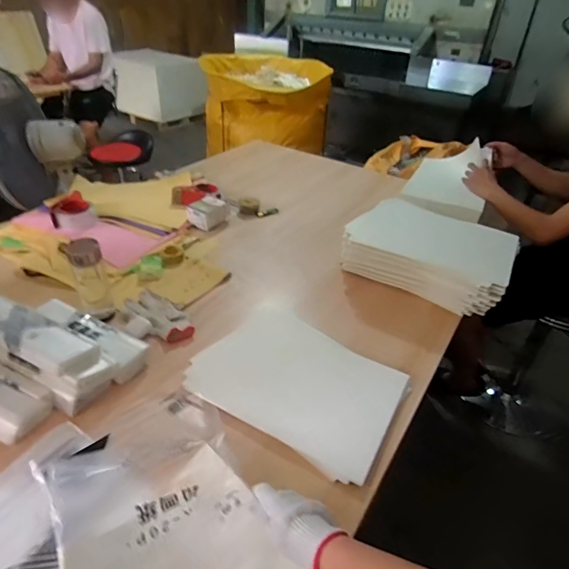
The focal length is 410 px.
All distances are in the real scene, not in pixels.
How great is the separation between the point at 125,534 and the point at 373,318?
2.196ft

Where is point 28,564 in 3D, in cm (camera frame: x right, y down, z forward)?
(-33.7, 36.9, 53.8)

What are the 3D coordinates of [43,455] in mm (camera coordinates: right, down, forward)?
(-388, 275, 658)

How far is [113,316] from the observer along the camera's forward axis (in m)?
0.94

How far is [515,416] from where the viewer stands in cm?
168.7

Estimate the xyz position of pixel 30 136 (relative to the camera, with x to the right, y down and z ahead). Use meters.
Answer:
(-0.781, -0.456, 1.259)

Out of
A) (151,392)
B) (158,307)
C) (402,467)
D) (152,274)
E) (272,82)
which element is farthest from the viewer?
(272,82)

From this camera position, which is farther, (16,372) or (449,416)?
(449,416)

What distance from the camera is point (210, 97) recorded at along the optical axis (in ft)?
7.88

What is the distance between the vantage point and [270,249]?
1224 millimetres

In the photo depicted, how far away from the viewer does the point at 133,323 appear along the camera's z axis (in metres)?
0.90

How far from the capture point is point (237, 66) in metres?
2.63

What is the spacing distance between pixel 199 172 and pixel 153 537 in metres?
1.29

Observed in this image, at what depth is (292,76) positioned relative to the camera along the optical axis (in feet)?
8.42

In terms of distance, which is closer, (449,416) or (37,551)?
(37,551)

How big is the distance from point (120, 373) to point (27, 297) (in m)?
0.43

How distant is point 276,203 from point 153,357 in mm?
910

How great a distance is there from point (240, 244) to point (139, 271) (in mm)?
309

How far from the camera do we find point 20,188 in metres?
1.37

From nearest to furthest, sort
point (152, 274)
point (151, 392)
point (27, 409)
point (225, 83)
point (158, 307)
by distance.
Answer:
point (27, 409) < point (151, 392) < point (158, 307) < point (152, 274) < point (225, 83)

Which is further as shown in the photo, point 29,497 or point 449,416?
point 449,416

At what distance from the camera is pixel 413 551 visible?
1.56m

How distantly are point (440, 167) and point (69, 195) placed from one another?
3.922ft
